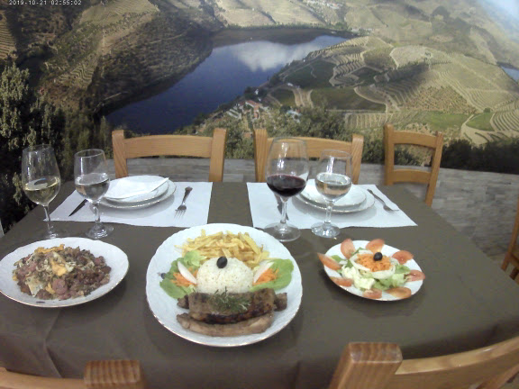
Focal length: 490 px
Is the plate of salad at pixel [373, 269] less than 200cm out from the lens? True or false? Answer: true
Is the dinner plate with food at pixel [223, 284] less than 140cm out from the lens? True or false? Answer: true
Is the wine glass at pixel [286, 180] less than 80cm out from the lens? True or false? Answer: false
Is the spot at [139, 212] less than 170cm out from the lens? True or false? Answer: true
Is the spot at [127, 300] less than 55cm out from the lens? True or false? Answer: false
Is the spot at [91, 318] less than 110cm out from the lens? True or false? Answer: true
